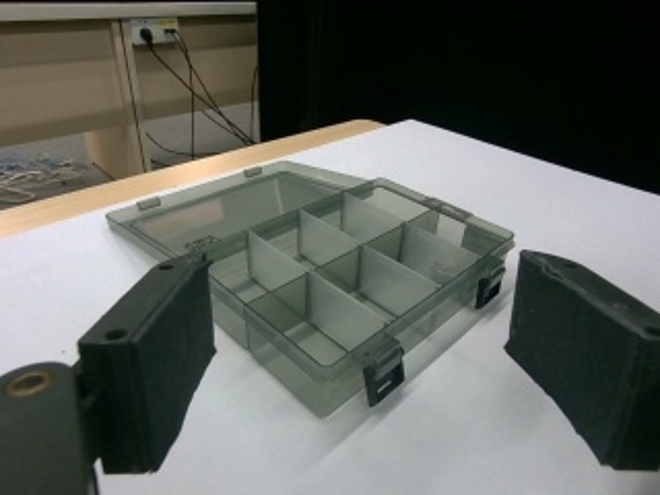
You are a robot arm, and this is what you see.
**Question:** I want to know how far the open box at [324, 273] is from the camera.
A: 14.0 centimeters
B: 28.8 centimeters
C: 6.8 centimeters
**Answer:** B

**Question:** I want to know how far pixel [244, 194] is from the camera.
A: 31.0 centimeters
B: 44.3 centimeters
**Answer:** B

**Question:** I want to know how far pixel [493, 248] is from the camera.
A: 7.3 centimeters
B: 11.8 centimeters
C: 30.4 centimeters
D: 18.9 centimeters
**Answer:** C

